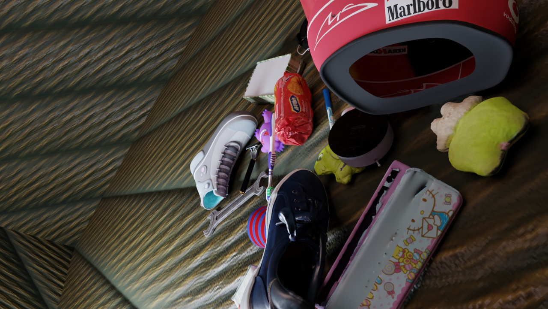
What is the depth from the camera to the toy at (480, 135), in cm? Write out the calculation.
Opposite edges: (430, 127), (528, 127)
Real size across the line of sight: about 11.2 cm
Apparent size = 528 - 430 = 98 px
Focal length: about 390 px
Distance = focal length * real size / apparent size = 390 * 11.2 / 98 = 44.6 cm
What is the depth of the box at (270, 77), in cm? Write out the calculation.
Opposite edges: (292, 54), (248, 101)
Real size across the line of sight: about 16.4 cm
Apparent size = sqrt((292 - 248)^2 + (101 - 54)^2) = 64 px
Distance = focal length * real size / apparent size = 390 * 16.4 / 64 = 99.9 cm
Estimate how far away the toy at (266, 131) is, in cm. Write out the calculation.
Opposite edges: (264, 110), (279, 152)
Real size across the line of sight: about 9.9 cm
Apparent size = sqrt((279 - 264)^2 + (152 - 110)^2) = 45 px
Distance = focal length * real size / apparent size = 390 * 9.9 / 45 = 85.8 cm
